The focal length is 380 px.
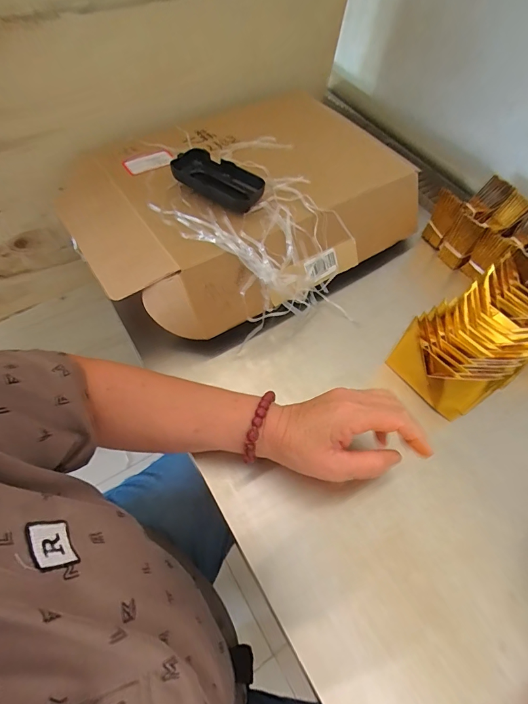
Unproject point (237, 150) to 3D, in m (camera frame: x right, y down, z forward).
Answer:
(-0.036, -0.274, 0.517)

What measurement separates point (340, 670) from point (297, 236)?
0.41 metres

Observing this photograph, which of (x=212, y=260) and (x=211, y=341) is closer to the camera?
(x=212, y=260)

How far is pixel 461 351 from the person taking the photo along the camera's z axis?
419 mm

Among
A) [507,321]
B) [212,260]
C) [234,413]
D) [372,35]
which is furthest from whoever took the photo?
[372,35]

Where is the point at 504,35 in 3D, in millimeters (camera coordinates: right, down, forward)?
(325, -427, 514)

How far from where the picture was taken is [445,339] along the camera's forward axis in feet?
1.38

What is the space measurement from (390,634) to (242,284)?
353 mm

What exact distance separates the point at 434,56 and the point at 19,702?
32.18 inches

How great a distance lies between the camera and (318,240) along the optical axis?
465 mm

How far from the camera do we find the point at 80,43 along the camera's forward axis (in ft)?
1.41

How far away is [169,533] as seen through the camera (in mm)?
494

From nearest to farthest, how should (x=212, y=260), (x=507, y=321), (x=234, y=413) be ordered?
(x=234, y=413)
(x=212, y=260)
(x=507, y=321)

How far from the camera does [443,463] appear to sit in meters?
0.39

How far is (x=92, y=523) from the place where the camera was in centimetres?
26.0

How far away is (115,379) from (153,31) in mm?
431

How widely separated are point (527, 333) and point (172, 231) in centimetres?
40.7

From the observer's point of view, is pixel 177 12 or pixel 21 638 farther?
pixel 177 12

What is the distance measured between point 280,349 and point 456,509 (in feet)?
0.81

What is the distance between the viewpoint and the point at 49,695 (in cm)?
17.2

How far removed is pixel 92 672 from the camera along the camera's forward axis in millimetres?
192

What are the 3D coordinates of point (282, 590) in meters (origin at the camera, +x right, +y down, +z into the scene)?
(0.016, 0.205, 0.328)

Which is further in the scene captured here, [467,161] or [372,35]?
[372,35]
